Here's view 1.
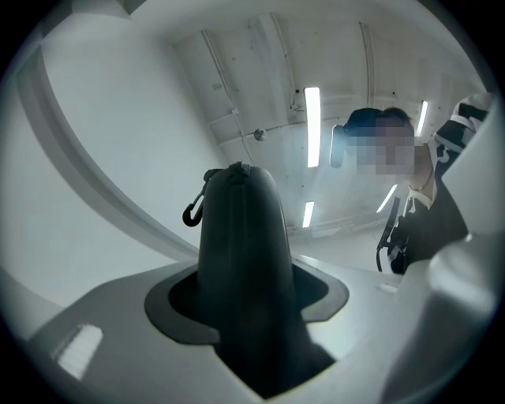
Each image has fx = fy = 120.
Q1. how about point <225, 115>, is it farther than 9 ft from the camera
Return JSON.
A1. {"answer": false}

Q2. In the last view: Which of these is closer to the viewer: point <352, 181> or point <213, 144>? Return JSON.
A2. {"answer": "point <213, 144>"}

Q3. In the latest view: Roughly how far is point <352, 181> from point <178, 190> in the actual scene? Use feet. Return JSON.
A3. {"answer_ft": 11}

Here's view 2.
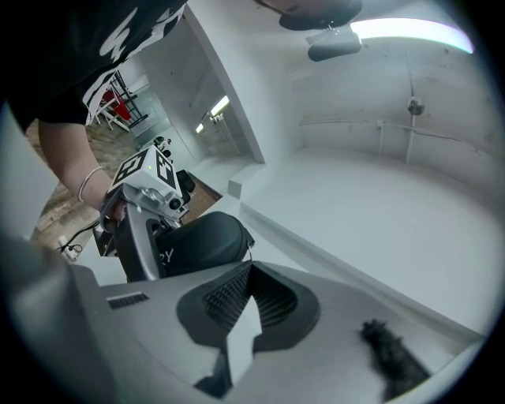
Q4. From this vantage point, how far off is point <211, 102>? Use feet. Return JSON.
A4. {"answer_ft": 10}

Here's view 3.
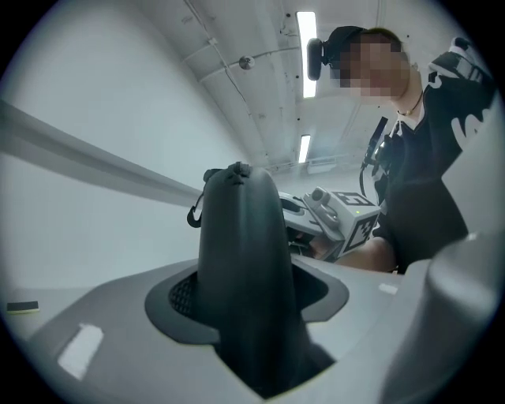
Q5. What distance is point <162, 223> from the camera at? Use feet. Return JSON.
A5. {"answer_ft": 3}

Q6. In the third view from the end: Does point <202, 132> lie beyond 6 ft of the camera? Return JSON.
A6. {"answer": false}

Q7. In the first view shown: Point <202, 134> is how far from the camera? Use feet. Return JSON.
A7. {"answer_ft": 5}

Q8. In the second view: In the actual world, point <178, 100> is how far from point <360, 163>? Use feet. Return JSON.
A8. {"answer_ft": 21}

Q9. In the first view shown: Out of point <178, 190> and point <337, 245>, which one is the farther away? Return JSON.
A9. {"answer": "point <337, 245>"}

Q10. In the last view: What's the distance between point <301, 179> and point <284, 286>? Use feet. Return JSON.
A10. {"answer_ft": 14}

